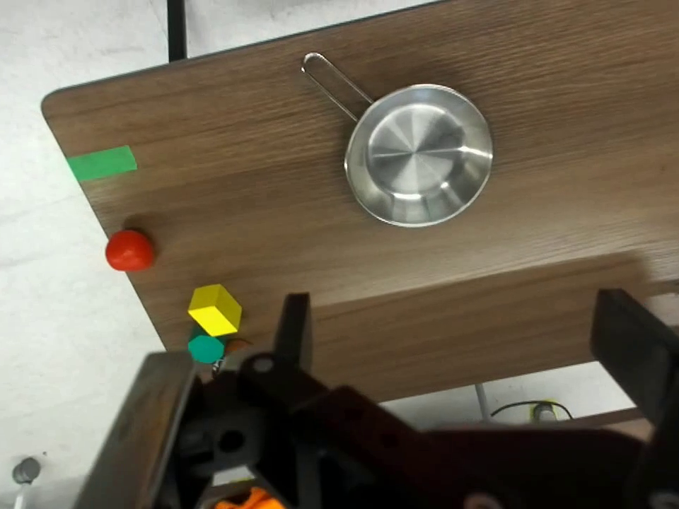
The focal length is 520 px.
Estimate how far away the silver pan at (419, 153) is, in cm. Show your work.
Physical span ~ 12.1 cm
Edge pixels: (370, 213), (403, 88)
Apparent span = sqrt((403 - 370)**2 + (213 - 88)**2) = 129 px
Depth = focal length * physical span / apparent span = 520 * 12.1 / 129 = 48.8 cm
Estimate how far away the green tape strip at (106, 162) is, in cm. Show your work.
Physical span ~ 5.9 cm
Edge pixels: (72, 170), (133, 157)
Apparent span = sqrt((133 - 72)**2 + (170 - 157)**2) = 62 px
Depth = focal length * physical span / apparent span = 520 * 5.9 / 62 = 49.5 cm
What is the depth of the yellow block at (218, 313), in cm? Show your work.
Physical span ~ 6.1 cm
Edge pixels: (195, 289), (235, 331)
Apparent span = sqrt((235 - 195)**2 + (331 - 289)**2) = 58 px
Depth = focal length * physical span / apparent span = 520 * 6.1 / 58 = 54.7 cm
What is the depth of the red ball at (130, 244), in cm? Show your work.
Physical span ~ 3.9 cm
Edge pixels: (130, 230), (130, 271)
Apparent span = 271 - 230 = 41 px
Depth = focal length * physical span / apparent span = 520 * 3.9 / 41 = 49.5 cm
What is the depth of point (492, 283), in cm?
56.6
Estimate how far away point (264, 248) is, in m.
0.532
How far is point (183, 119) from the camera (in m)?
0.461
